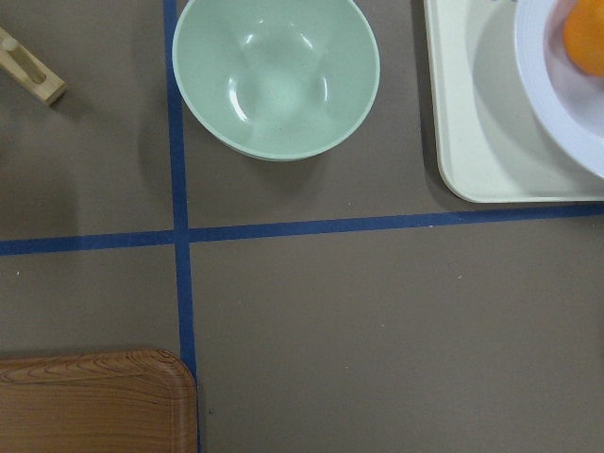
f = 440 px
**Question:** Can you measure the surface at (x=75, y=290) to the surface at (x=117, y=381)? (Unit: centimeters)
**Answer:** 6.9

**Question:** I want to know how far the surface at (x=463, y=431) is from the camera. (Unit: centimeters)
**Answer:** 32.9

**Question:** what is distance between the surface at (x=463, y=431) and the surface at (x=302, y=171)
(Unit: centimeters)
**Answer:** 23.1

